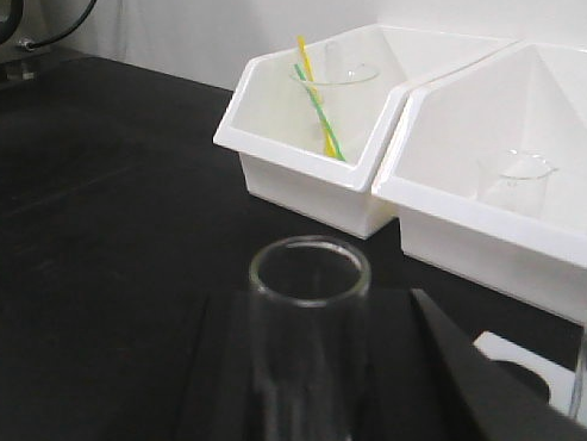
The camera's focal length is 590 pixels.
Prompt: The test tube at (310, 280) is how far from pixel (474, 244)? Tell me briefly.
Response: Approximately 30 centimeters.

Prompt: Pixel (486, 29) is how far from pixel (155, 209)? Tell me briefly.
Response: Approximately 35 centimeters.

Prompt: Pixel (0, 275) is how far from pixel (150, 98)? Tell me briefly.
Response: Approximately 41 centimeters.

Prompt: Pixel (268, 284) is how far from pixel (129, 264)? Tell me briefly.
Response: Approximately 39 centimeters.

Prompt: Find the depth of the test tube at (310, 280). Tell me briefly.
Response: Close to 10 centimeters.

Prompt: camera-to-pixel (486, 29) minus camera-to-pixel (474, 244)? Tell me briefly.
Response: The gap is 17 centimeters.

